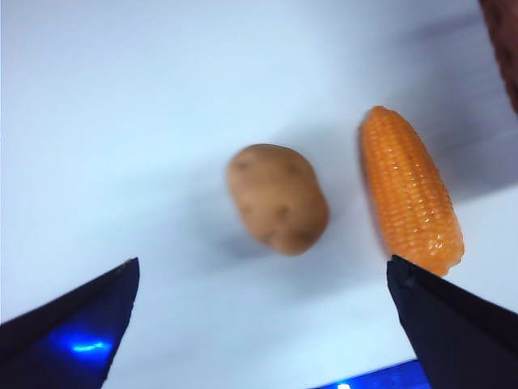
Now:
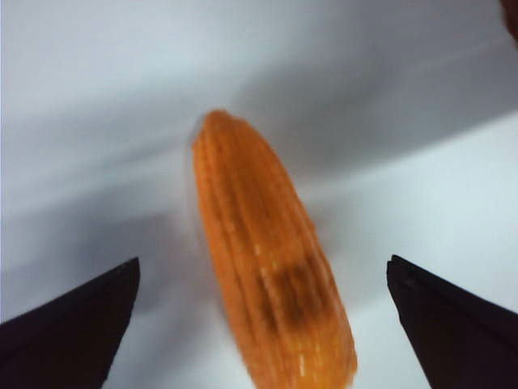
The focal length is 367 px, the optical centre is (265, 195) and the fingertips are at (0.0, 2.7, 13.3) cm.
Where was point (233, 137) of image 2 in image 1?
[390, 117]
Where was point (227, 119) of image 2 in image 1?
[385, 109]
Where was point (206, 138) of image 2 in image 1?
[374, 119]
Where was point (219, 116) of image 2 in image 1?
[380, 108]
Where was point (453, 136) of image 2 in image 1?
out of view
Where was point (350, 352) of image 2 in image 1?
[460, 241]
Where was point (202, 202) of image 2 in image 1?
[368, 154]
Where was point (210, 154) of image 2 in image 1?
[376, 126]
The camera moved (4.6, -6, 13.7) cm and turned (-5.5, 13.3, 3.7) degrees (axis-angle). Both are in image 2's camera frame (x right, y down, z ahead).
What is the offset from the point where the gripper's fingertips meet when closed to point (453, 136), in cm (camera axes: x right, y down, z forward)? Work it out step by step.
Match in image 1: out of view, so can't triangulate
Estimated depth ≈ 21.8 cm
Right of the camera = (x - centre x) * depth / focal length = (453 - 265) * 21.8 / 367 = 11.2 cm
Down from the camera = (y - centre y) * depth / focal length = (136 - 195) * 21.8 / 367 = -3.5 cm
Offset = (right, down, depth) - fingertips = (11.2, -3.5, 21.8) - (0.0, 2.7, 13.3) = (11.2, -6.2, 8.5) cm
Is that point where the fingertips would close? no
